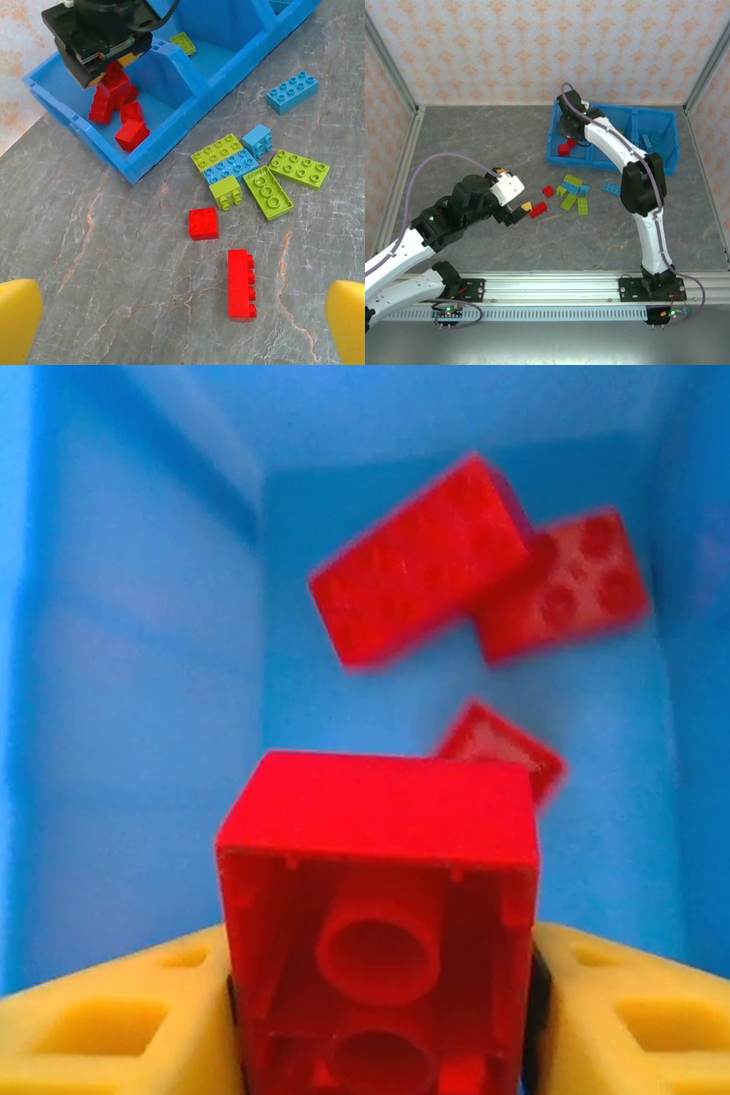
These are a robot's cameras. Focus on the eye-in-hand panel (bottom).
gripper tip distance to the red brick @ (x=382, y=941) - 2.2 cm.
